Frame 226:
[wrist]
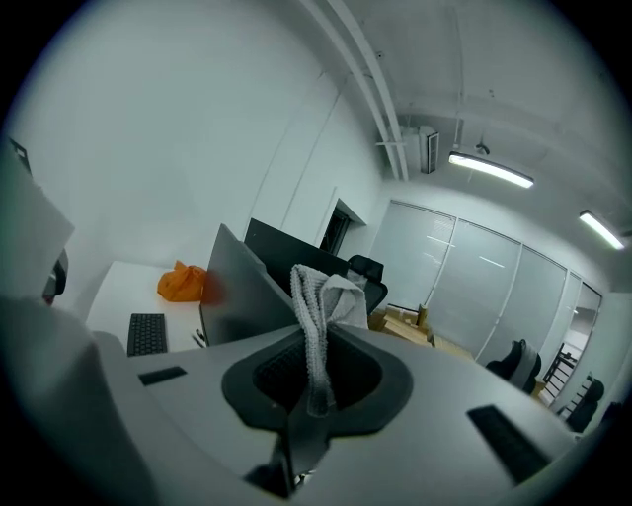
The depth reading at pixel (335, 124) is 4.2 feet.
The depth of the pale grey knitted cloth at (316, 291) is 0.3 feet.
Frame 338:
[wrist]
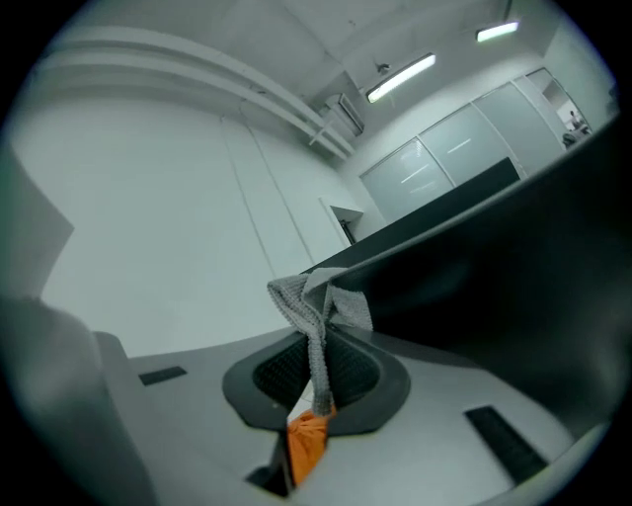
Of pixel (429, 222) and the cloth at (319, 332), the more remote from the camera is pixel (429, 222).
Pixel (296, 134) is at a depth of 6.7 feet.
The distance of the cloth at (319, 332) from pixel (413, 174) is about 8.6 feet.
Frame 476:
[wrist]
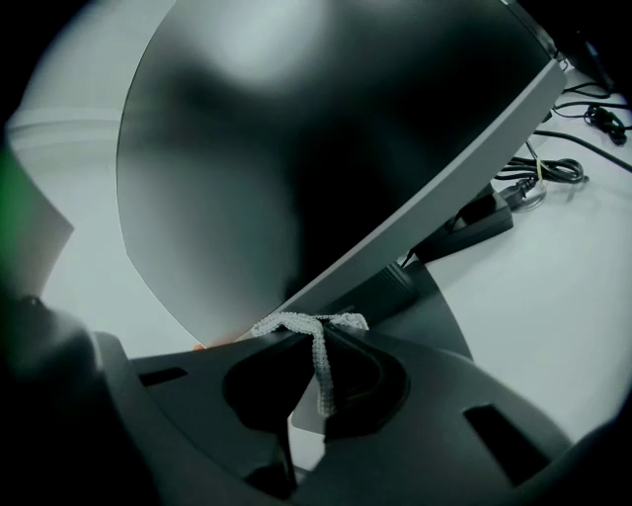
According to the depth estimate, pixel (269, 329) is 0.3 feet from the camera.
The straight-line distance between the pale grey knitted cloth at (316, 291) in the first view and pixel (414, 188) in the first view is 9.7 feet.
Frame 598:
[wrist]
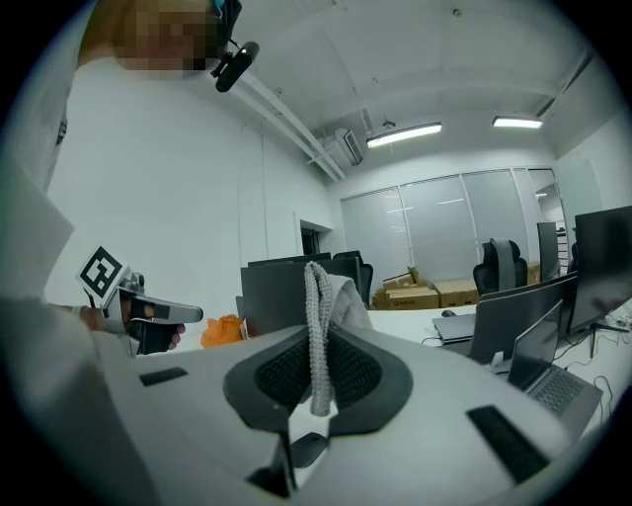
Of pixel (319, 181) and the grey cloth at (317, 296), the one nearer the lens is the grey cloth at (317, 296).
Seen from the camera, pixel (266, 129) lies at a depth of 5.4 feet.
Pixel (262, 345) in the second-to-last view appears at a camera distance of 0.2 feet.
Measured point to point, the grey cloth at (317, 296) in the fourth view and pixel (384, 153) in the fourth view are 11.1 feet apart.
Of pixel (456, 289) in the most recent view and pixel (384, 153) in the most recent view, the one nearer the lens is pixel (456, 289) in the most recent view.
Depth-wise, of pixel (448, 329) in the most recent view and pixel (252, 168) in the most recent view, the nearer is pixel (448, 329) in the most recent view.
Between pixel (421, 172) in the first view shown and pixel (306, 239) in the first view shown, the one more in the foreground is pixel (306, 239) in the first view shown.
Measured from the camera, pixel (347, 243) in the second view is 4.6 feet away.
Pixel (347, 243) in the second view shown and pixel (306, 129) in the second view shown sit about 4.9 feet from each other.
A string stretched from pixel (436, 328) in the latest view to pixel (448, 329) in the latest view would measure 0.2 feet.
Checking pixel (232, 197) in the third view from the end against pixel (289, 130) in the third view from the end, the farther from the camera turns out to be pixel (289, 130) in the third view from the end.
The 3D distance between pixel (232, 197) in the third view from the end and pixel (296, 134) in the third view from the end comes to 6.8 feet.
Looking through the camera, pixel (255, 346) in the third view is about 0.2 feet away.
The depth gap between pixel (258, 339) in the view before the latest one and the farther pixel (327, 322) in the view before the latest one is 0.1 feet.
